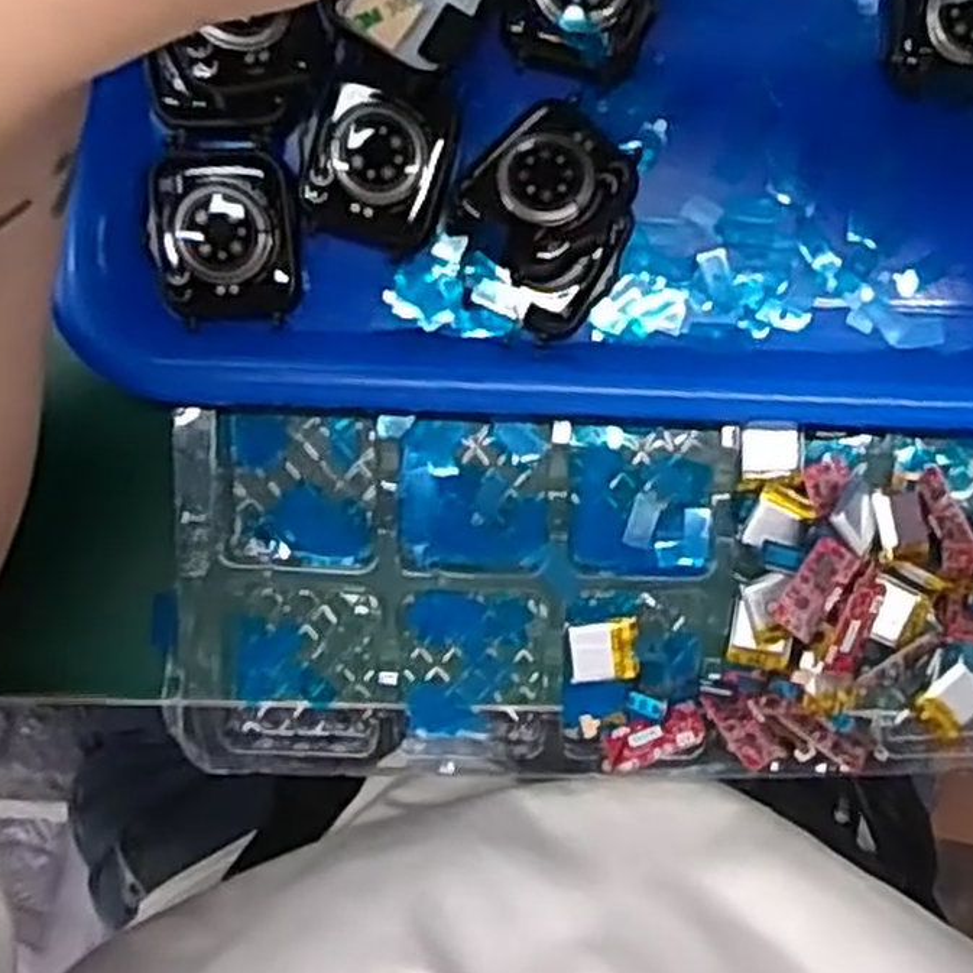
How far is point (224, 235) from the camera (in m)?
0.28
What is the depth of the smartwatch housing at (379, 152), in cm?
28.5
